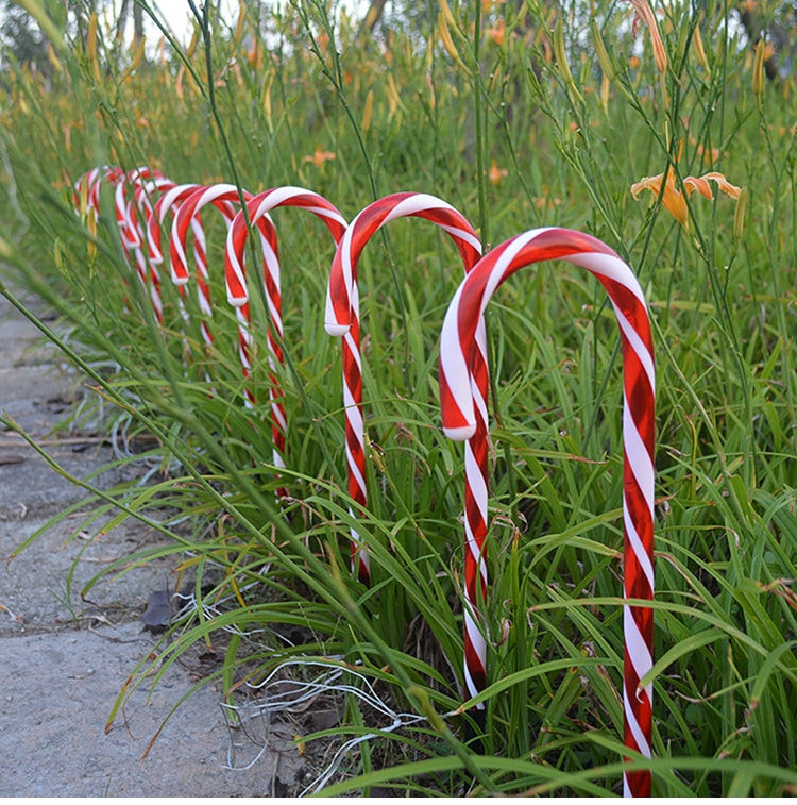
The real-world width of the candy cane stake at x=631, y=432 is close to 14 centimeters.
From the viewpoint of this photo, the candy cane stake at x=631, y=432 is 97 centimeters away.
